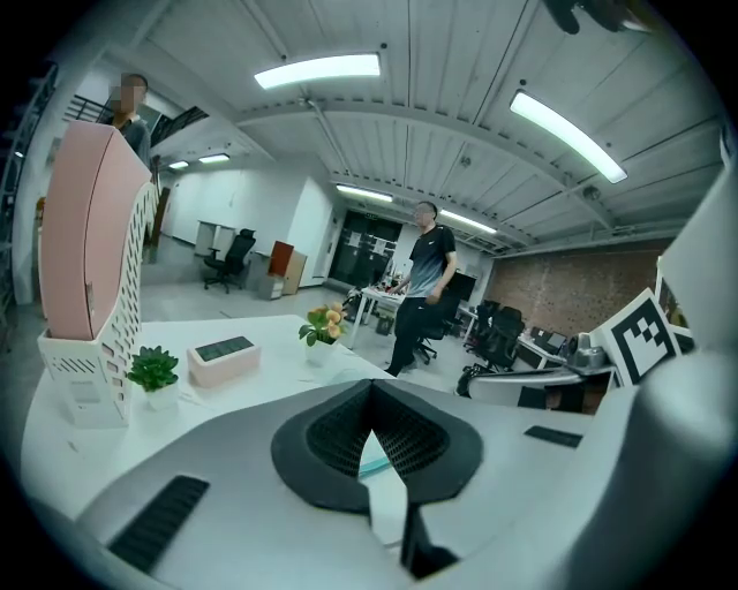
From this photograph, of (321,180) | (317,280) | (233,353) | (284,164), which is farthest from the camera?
(317,280)

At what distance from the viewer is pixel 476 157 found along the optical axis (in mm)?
1702

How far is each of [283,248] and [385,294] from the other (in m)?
2.112

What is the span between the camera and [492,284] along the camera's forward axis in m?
4.192

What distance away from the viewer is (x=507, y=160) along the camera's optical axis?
4.856 feet

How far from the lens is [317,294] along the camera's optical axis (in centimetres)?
407.0

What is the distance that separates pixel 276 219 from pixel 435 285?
306.3cm

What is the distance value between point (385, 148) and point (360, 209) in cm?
235.3

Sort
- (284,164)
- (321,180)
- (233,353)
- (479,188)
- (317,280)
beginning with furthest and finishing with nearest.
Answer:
(317,280) > (321,180) > (284,164) > (479,188) > (233,353)

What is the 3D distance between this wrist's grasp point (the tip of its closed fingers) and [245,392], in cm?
27.9

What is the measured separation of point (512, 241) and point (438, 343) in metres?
3.010

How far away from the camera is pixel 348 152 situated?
8.233 feet

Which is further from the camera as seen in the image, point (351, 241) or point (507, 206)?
point (351, 241)

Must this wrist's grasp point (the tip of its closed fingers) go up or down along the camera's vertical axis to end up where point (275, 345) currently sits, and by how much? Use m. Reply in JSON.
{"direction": "down", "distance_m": 0.078}

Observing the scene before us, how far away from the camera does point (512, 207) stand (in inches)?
92.68

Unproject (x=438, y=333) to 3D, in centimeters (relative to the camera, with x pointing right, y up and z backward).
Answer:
(95.7, -54.4, -228.4)

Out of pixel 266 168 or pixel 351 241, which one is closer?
pixel 266 168

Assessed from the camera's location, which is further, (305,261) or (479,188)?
(305,261)

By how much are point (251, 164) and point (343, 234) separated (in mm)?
2893

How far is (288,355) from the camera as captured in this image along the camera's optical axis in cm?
38.8

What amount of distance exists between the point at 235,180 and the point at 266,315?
324.3cm

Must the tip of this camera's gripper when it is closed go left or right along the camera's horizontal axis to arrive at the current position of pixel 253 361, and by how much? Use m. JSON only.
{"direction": "left", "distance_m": 0.239}

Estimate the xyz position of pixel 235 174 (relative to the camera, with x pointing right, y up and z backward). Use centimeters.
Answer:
(-294.1, 264.5, -280.3)

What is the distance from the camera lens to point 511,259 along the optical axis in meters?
3.675

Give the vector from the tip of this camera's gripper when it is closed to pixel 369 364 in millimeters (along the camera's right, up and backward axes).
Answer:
(-8, -143, -354)

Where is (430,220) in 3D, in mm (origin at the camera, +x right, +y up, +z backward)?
(532, 645, -1403)

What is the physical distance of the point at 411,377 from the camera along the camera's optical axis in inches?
72.78
